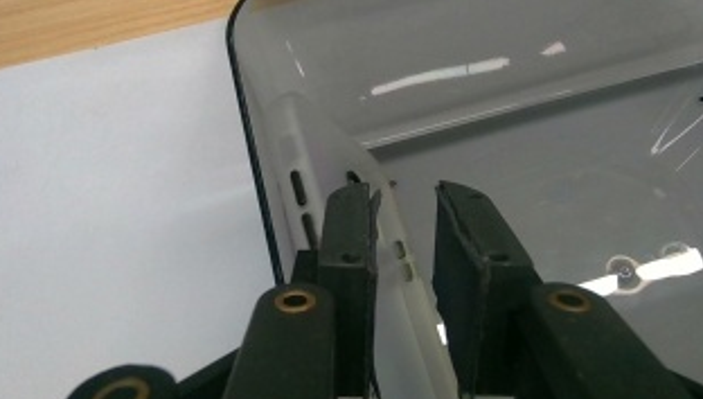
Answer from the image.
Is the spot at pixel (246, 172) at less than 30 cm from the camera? Yes
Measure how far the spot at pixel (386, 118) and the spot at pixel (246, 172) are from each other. 6.6 cm
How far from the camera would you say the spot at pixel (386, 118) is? 21.7 cm
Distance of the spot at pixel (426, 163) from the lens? 21.2 cm
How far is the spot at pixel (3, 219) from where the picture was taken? 21.5 cm
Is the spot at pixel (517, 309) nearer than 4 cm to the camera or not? No
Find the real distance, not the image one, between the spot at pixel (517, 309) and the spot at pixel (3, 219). 22.8 cm
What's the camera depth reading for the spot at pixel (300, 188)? 11.4 cm
